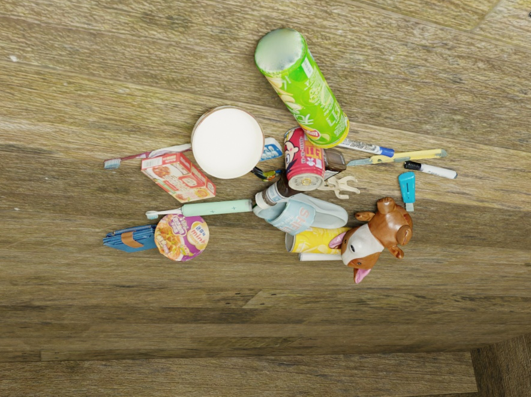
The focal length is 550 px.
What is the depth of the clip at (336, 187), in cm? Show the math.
Opposite edges: (317, 189), (357, 188)
Actual size across the view ≈ 7.9 cm
Size in pixels = √((357 - 317)² + (189 - 188)²) = 40 px
Distance = focal length · actual size / size in pixels = 550 · 7.9 / 40 = 108.6 cm
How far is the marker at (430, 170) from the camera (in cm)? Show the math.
Opposite edges: (403, 163), (457, 175)
Actual size across the view ≈ 11.1 cm
Size in pixels = √((457 - 403)² + (175 - 163)²) = 55 px
Distance = focal length · actual size / size in pixels = 550 · 11.1 / 55 = 111.0 cm
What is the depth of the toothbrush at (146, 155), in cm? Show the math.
Opposite edges: (103, 165), (191, 147)
Actual size across the view ≈ 15.5 cm
Size in pixels = √((191 - 103)² + (165 - 147)²) = 90 px
Distance = focal length · actual size / size in pixels = 550 · 15.5 / 90 = 94.7 cm
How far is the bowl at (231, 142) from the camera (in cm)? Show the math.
Opposite edges: (227, 105), (227, 178)
Actual size across the view ≈ 11.5 cm
Size in pixels = 178 - 105 = 73 px
Distance = focal length · actual size / size in pixels = 550 · 11.5 / 73 = 86.6 cm
